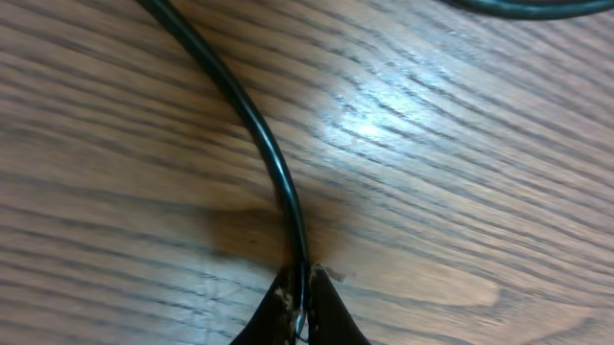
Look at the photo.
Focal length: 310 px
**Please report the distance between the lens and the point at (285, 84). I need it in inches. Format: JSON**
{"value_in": 3.2}

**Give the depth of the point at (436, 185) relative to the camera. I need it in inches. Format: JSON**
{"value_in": 3.6}

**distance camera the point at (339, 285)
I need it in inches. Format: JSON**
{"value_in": 4.0}

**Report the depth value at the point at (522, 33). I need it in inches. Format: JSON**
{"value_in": 3.2}

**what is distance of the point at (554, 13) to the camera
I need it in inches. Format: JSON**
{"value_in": 3.1}

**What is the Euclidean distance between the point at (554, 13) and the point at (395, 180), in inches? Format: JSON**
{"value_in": 2.3}

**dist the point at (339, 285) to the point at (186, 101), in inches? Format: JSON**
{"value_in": 2.8}

